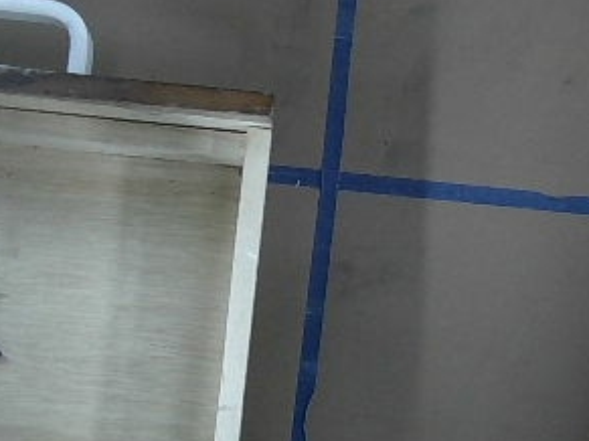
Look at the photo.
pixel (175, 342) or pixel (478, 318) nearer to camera Pixel (175, 342) is nearer.
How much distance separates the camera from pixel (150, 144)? Estimated at 0.381 m.
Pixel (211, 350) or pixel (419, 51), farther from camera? Pixel (419, 51).
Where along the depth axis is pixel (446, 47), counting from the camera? That's 0.502 m.
